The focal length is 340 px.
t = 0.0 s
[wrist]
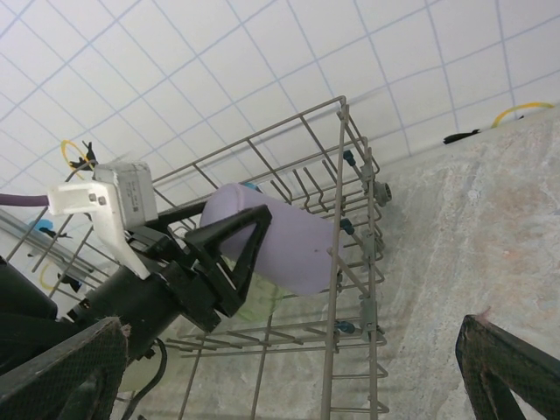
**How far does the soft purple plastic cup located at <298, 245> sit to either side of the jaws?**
Right: 0.9cm

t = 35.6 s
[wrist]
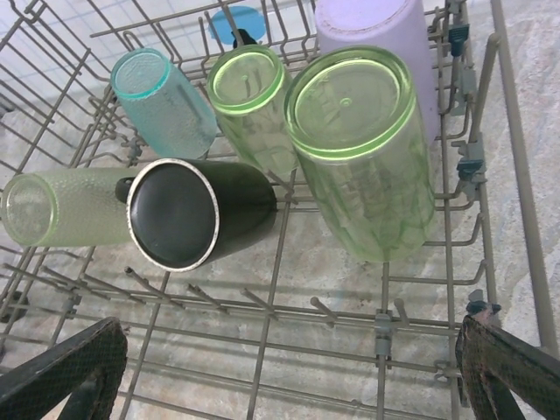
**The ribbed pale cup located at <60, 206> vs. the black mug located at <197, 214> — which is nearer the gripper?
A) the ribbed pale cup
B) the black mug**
B)

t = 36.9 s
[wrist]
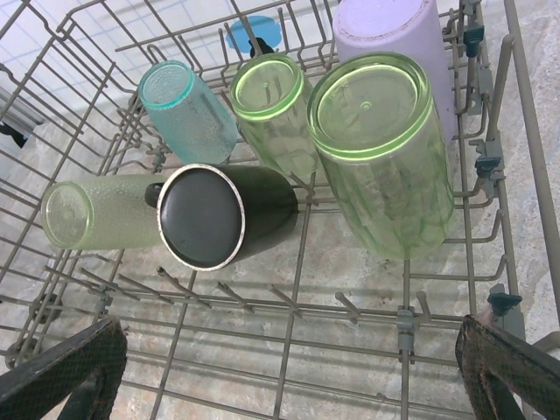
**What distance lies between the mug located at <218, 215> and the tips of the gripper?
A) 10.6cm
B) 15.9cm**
B)

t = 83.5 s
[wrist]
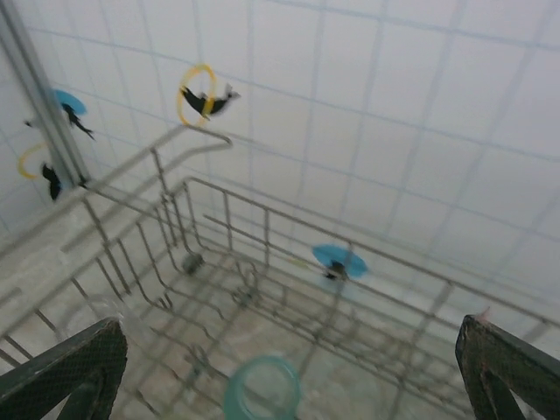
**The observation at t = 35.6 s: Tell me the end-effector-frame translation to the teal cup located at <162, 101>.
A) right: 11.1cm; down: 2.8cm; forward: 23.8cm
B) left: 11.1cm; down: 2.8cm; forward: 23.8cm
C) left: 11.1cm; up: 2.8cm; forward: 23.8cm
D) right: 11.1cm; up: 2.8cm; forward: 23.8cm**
C)

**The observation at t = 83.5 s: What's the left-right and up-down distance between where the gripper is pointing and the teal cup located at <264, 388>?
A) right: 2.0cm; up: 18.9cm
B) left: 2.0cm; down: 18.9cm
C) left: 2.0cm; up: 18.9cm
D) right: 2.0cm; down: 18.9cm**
B)

